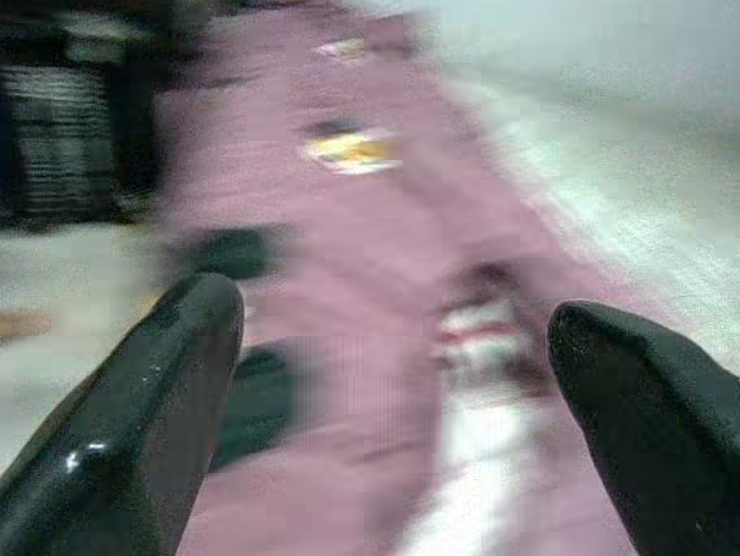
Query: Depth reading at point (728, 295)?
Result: 550mm.
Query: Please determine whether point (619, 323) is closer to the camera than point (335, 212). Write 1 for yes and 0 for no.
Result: 1
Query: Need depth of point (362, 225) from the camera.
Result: 446mm.
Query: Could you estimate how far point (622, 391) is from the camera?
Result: 78mm.
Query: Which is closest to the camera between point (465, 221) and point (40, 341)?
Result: Point (465, 221).
